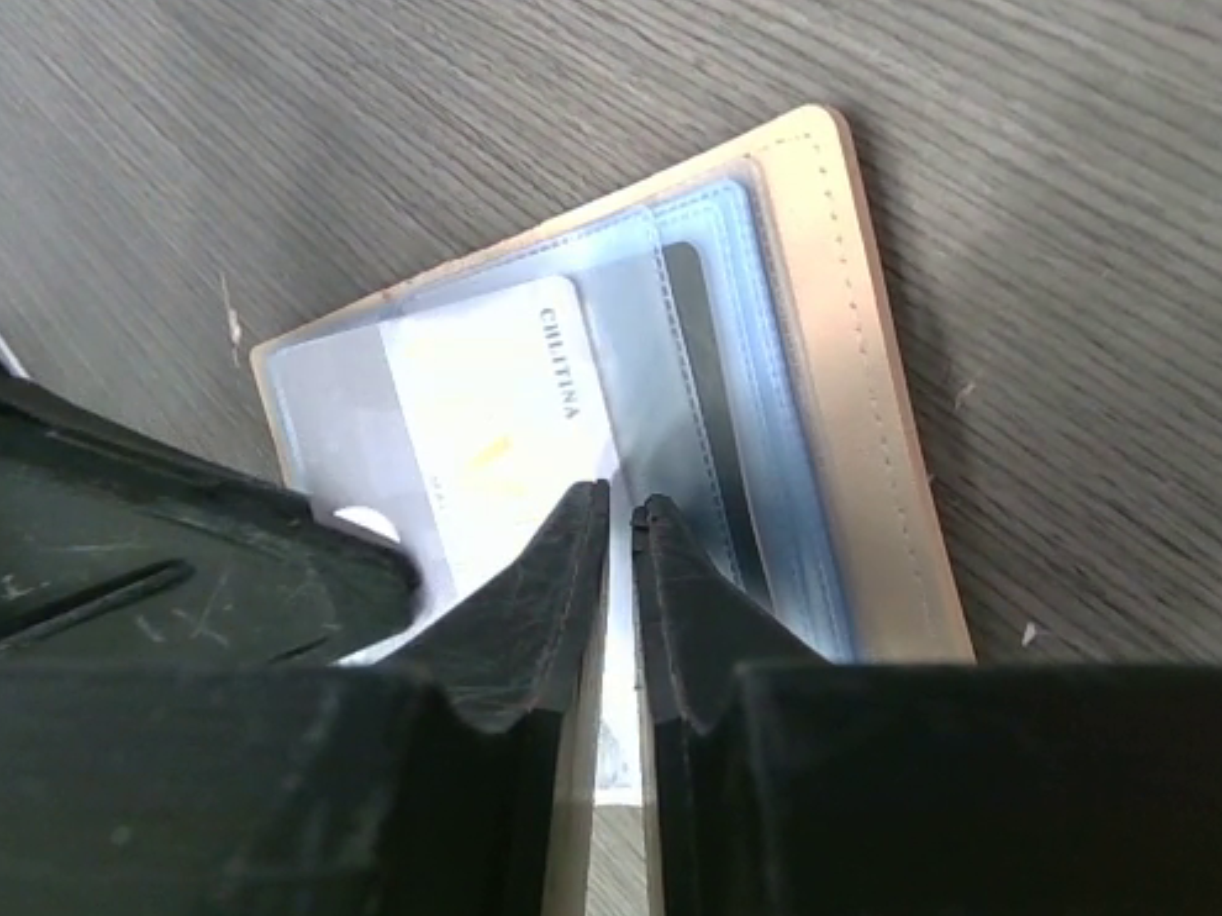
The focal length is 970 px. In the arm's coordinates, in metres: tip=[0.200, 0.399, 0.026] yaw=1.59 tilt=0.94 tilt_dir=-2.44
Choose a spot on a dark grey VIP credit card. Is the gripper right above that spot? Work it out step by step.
Dark grey VIP credit card: pixel (685, 267)
Going straight down, the gripper lands at: (633, 507)
Offset right in the picture ≈ 0.009 m
Offset up in the picture ≈ 0.038 m
Picture right, in the arm's axes = (cos(yaw), sin(yaw)) = (cos(1.59), sin(1.59)) = (-0.019, 1.000)
Picture up, in the arm's axes = (-sin(yaw), cos(yaw)) = (-1.000, -0.019)
Move = offset right × picture right + offset up × picture up = 0.009 × (-0.019, 1.000) + 0.038 × (-1.000, -0.019) = (-0.038, 0.008) m
Target = tip + move = (0.200, 0.399) + (-0.038, 0.008) = (0.162, 0.407) m
Length of the move = √((-0.038)² + 0.008²) = 0.039 m
Lined up (within 0.02 m)? 0.039 ≥ 0.02, so no
